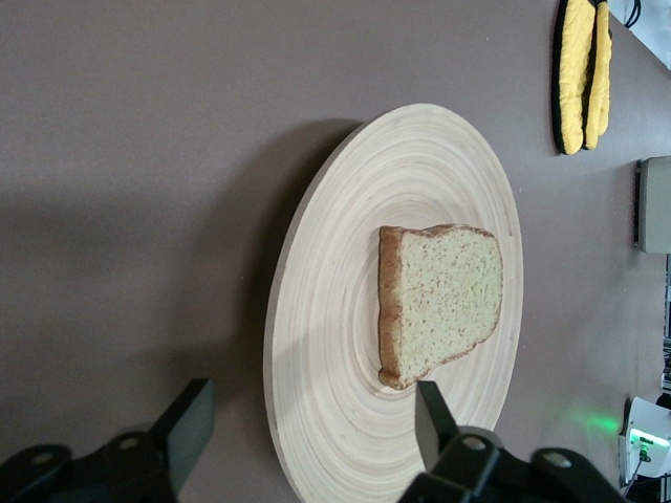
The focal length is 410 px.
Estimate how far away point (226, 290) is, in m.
0.226
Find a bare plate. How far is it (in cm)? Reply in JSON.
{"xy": [415, 168], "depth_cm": 29.9}
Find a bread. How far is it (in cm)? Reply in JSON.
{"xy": [441, 272], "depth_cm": 31.7}
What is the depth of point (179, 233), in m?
0.205
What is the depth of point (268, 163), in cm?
24.2
